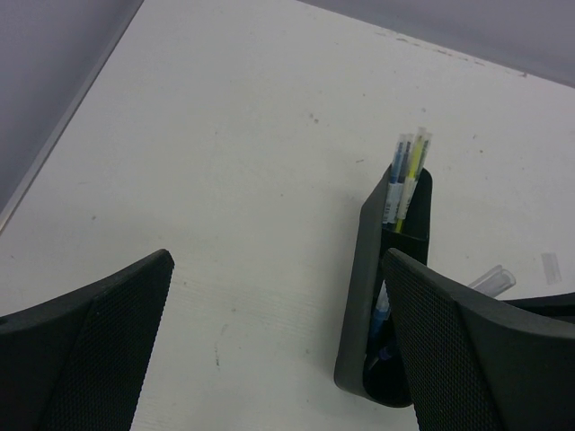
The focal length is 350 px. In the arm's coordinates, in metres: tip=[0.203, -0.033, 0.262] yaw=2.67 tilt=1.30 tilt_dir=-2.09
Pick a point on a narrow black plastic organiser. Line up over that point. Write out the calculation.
Narrow black plastic organiser: at (384, 386)
Where the gripper would land: (248, 344)
Error right in the picture: about 0.120 m
Error up in the picture: about -0.042 m
Picture right, in the arm's axes = (cos(yaw), sin(yaw)) = (cos(2.67), sin(2.67)) = (-0.891, 0.454)
Picture up, in the arm's axes = (-sin(yaw), cos(yaw)) = (-0.454, -0.891)
Move = error right * picture right + error up * picture up = 0.120 * (-0.891, 0.454) + (-0.042) * (-0.454, -0.891) = (-0.088, 0.092) m
Target = tip + move = (0.203, -0.033) + (-0.088, 0.092) = (0.115, 0.059) m
Length of the move = sqrt((-0.088)^2 + 0.092^2) = 0.127 m
Lined up to begin with (within 0.02 m)? 0.127 >= 0.02, so no
